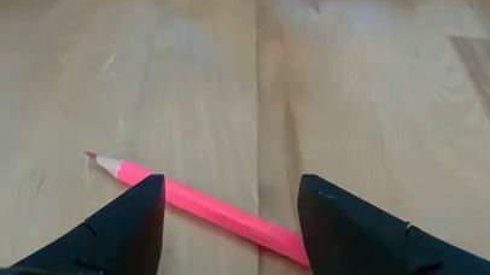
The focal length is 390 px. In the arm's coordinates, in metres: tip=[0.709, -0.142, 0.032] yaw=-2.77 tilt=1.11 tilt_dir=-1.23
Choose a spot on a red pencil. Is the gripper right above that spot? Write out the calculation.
Red pencil: at (272, 235)
Going straight down, the gripper lands at: (227, 223)
Offset right in the picture ≈ 0.014 m
Offset up in the picture ≈ -0.002 m
Picture right, in the arm's axes = (cos(yaw), sin(yaw)) = (cos(-2.77), sin(-2.77)) = (-0.932, -0.363)
Picture up, in the arm's axes = (-sin(yaw), cos(yaw)) = (0.363, -0.932)
Move = offset right × picture right + offset up × picture up = 0.014 × (-0.932, -0.363) + (-0.002) × (0.363, -0.932) = (-0.014, -0.003) m
New position = tip + move = (0.709, -0.142) + (-0.014, -0.003) = (0.695, -0.145) m
Length of the move = √((-0.014)² + (-0.003)²) = 0.014 m
Lined up (within 0.02 m)? 0.014 < 0.02, so yes
